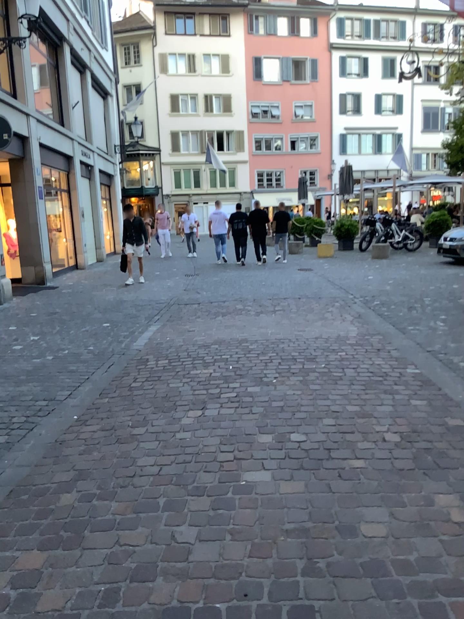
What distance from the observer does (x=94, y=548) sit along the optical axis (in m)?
2.04

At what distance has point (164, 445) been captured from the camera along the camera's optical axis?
2.99 m

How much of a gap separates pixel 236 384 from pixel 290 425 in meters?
0.96

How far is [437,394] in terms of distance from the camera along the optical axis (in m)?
3.62

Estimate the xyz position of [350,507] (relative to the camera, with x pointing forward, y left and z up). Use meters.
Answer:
(2.20, -0.51, -0.88)

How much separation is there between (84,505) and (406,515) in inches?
56.2

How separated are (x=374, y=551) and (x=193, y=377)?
2560 mm

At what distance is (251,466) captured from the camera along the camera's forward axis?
263cm

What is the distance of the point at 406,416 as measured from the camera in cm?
322

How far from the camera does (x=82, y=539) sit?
210cm

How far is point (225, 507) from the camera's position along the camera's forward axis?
226 centimetres

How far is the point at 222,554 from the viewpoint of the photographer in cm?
195

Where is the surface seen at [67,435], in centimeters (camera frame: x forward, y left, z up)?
(326, 104, -84)

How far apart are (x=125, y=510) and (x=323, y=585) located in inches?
37.8

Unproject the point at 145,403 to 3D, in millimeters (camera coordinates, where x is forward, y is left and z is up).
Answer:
(3742, 628, -738)

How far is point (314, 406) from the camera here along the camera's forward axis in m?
3.46
